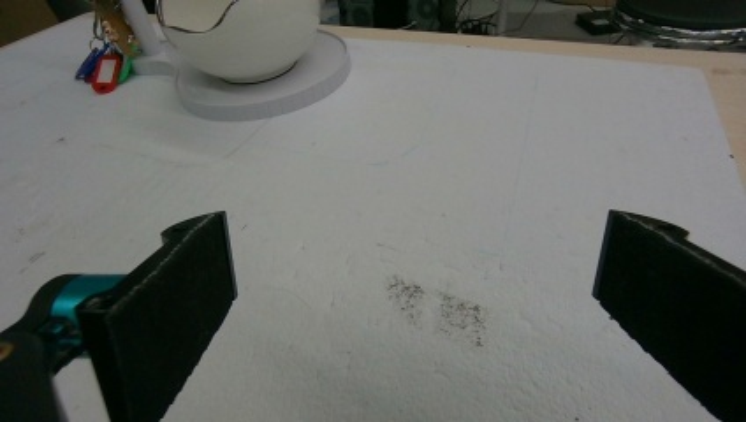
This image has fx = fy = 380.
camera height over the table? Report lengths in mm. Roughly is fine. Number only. 166
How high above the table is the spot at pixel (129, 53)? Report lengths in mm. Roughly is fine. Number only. 22
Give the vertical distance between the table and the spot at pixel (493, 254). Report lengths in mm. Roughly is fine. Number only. 0
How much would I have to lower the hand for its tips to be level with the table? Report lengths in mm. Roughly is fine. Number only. 81
